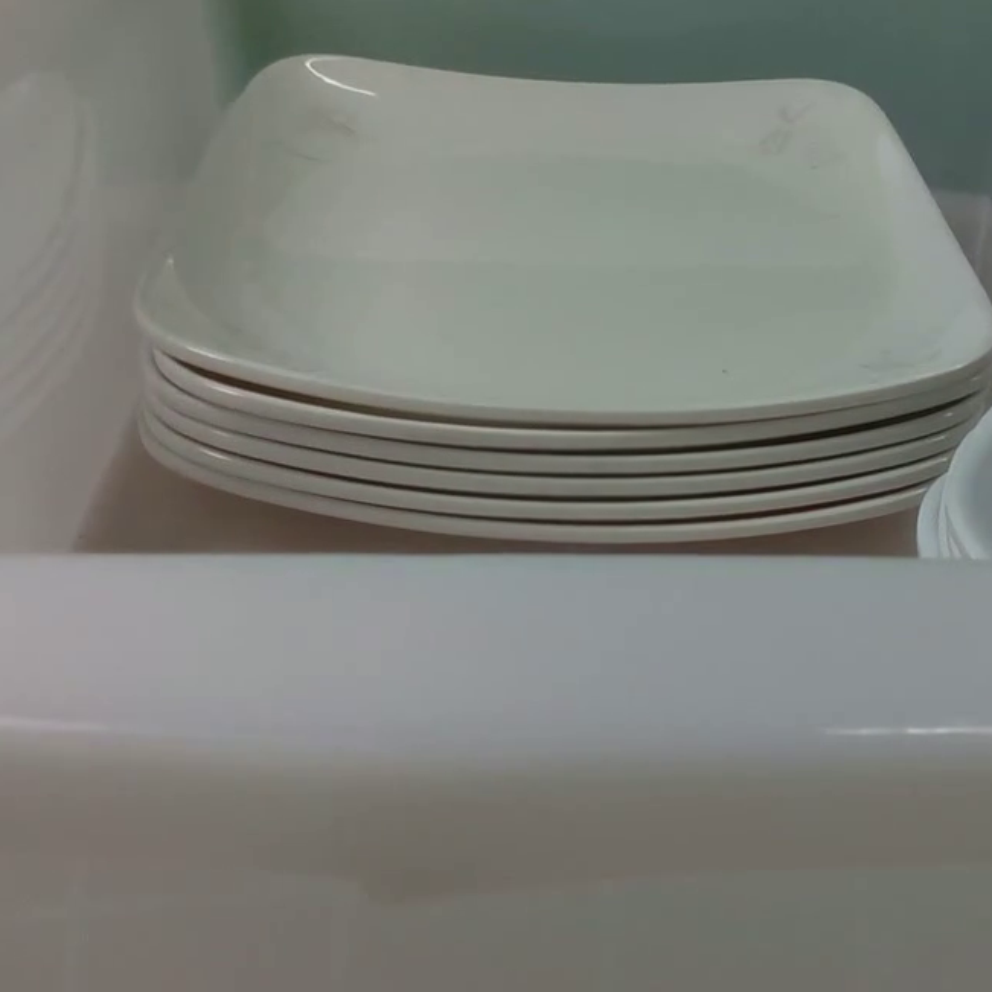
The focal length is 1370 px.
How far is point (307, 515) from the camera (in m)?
0.366
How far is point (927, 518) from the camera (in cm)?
28.6
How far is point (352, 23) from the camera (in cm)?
57.7
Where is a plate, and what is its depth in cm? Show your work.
Location: (480, 247)
Opposite edges: (180, 227), (969, 267)
Apparent size = √((969 − 180)² + (267 − 227)²) = 790 px
Physical size ≈ 24.0 cm
Distance from the camera = focal length × physical size / apparent size = 1370 × 24.0 / 790 = 41.6 cm
